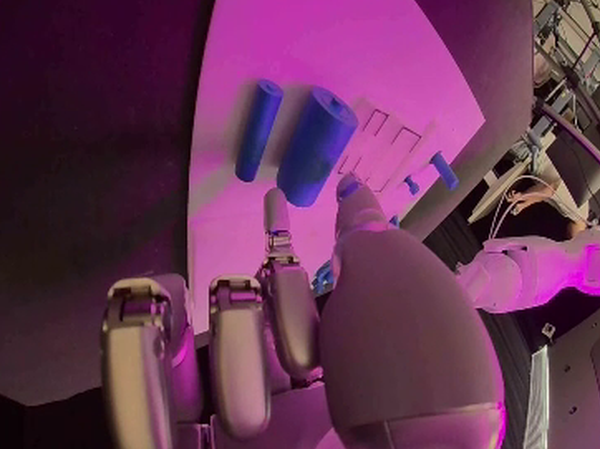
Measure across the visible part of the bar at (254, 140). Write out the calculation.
Real size: about 5.0 cm
Endpoints: (243, 181), (271, 84)
Size in the image = sqrt((271 - 243)^2 + (181 - 84)^2) = 101 px
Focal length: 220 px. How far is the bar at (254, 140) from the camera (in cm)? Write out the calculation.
Depth = focal length * real size / size in the image = 220 * 5.0 / 101 = 10.9 cm
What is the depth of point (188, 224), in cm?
14.9
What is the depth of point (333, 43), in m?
0.107
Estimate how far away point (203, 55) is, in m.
0.079
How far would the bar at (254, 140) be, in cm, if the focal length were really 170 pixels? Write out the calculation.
Depth = focal length * real size / size in the image = 170 * 5.0 / 101 = 8.4 cm
